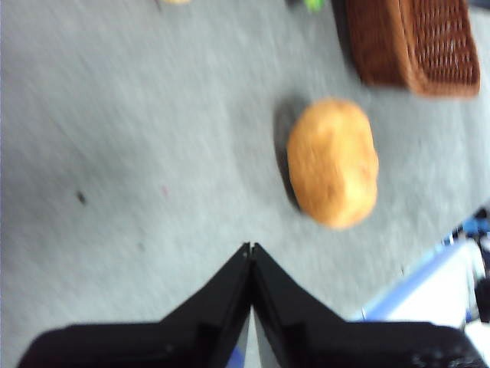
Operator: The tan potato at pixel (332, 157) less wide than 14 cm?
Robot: yes
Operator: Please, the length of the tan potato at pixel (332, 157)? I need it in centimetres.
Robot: Approximately 8.5 cm.
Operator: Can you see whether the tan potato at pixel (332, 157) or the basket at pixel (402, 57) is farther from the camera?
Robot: The basket, it's more distant.
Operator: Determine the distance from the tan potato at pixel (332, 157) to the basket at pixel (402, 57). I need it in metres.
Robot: They're about 0.127 m apart.
